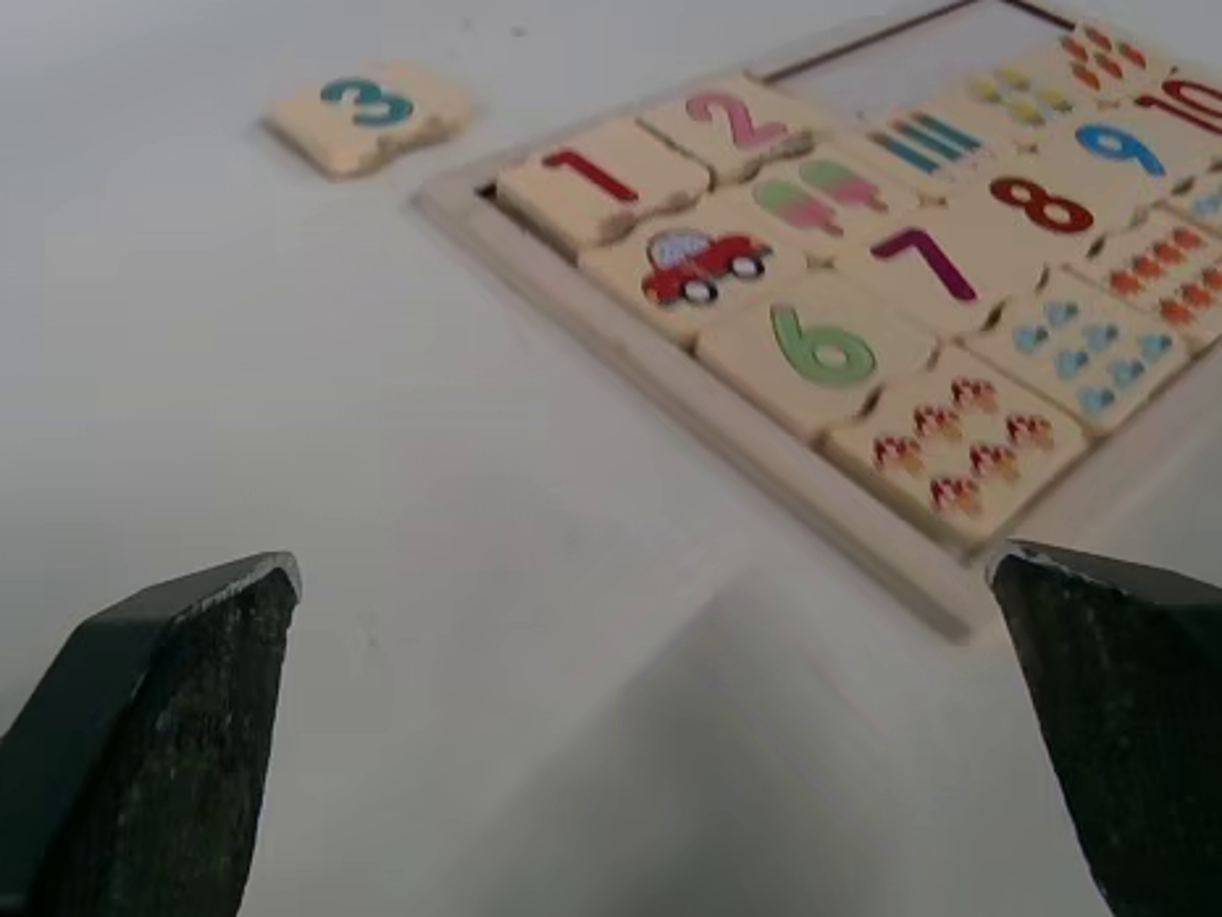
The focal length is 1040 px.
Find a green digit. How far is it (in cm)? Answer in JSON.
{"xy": [802, 348], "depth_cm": 17.1}
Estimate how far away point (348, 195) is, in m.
0.197
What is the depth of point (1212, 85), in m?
0.254
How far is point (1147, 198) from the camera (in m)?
0.215
